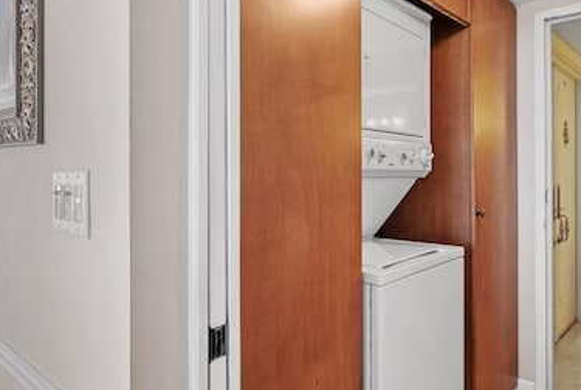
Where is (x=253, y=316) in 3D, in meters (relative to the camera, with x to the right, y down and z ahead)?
(-0.08, 0.26, 1.04)

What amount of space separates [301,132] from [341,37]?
0.34 metres

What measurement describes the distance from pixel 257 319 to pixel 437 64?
1.63 m

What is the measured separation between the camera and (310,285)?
1.21 metres

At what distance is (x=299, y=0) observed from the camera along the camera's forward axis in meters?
1.15

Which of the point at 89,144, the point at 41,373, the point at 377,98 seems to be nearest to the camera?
the point at 89,144

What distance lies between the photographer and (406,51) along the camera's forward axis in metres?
1.91

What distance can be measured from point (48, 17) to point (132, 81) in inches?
16.3

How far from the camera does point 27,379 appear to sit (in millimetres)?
1173

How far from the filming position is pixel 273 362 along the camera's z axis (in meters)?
1.09

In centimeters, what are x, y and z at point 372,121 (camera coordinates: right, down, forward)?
(29, -27, 174)

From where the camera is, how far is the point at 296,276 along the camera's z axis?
1.16 m

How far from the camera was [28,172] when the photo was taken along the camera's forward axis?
3.80 ft

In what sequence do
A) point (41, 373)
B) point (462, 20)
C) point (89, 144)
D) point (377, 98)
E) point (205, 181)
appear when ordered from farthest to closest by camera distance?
point (462, 20)
point (377, 98)
point (41, 373)
point (89, 144)
point (205, 181)

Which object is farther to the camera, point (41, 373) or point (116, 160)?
point (41, 373)

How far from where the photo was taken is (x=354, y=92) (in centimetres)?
138

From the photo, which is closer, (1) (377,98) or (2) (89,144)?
(2) (89,144)

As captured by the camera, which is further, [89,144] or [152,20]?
[89,144]

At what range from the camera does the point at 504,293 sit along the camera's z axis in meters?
2.48

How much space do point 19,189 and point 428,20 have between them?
168cm

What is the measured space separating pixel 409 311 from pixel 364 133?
62cm

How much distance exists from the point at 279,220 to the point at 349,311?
1.43 feet

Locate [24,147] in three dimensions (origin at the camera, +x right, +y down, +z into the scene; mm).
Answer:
(-664, -118, 1178)
